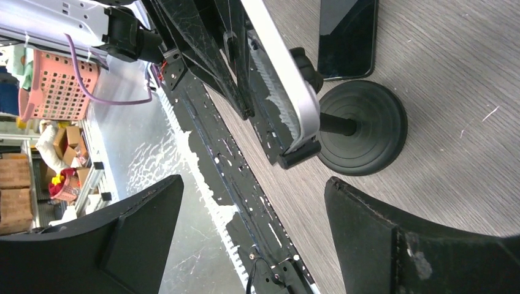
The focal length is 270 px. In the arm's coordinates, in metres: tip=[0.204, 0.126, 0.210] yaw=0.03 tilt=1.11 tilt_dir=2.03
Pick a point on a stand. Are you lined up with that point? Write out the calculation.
Stand: pixel (363, 128)
Spot straight below the gripper: (365, 176)
Error right in the image ≈ 0.002 m
Error up in the image ≈ 0.054 m
Image right, in the arm's axes = (cos(yaw), sin(yaw)) = (cos(0.03), sin(0.03)) = (1.000, 0.030)
Image up, in the arm's axes = (-sin(yaw), cos(yaw)) = (-0.030, 1.000)
Move = error right × image right + error up × image up = 0.002 × (1.000, 0.030) + 0.054 × (-0.030, 1.000) = (0.000, 0.054) m
Target = tip + move = (0.204, 0.126) + (0.000, 0.054) = (0.204, 0.180) m
Length of the move = √(0.000² + 0.054²) = 0.054 m
Lined up (within 0.02 m)? 0.054 ≥ 0.02, so no
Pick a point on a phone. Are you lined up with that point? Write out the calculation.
Phone: pixel (349, 15)
Spot straight below the gripper: (365, 176)
Error right in the image ≈ -0.009 m
Error up in the image ≈ 0.193 m
Image right, in the arm's axes = (cos(yaw), sin(yaw)) = (cos(0.03), sin(0.03)) = (1.000, 0.030)
Image up, in the arm's axes = (-sin(yaw), cos(yaw)) = (-0.030, 1.000)
Move = error right × image right + error up × image up = -0.009 × (1.000, 0.030) + 0.193 × (-0.030, 1.000) = (-0.015, 0.193) m
Target = tip + move = (0.204, 0.126) + (-0.015, 0.193) = (0.189, 0.319) m
Length of the move = √((-0.015)² + 0.193²) = 0.194 m
Lined up (within 0.02 m)? 0.194 ≥ 0.02, so no
